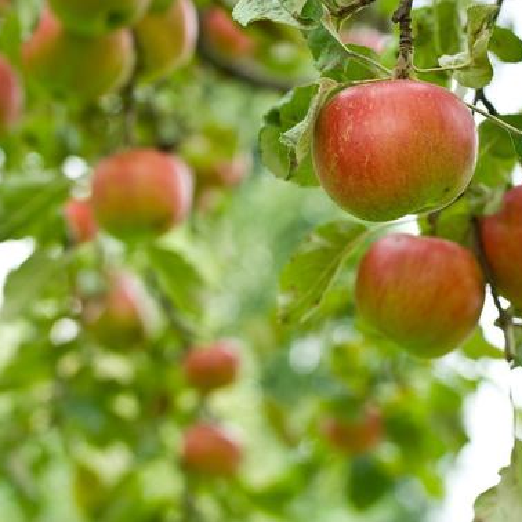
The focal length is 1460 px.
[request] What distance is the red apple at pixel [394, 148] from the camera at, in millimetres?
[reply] about 623 mm
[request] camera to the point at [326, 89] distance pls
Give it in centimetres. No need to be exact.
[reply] about 63 cm
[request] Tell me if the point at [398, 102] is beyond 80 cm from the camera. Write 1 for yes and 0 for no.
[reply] 0
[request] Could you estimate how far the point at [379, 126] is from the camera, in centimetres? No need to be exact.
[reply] about 62 cm
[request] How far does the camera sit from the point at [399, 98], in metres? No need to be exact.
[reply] about 0.62 m
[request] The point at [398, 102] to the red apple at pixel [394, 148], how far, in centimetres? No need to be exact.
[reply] about 2 cm
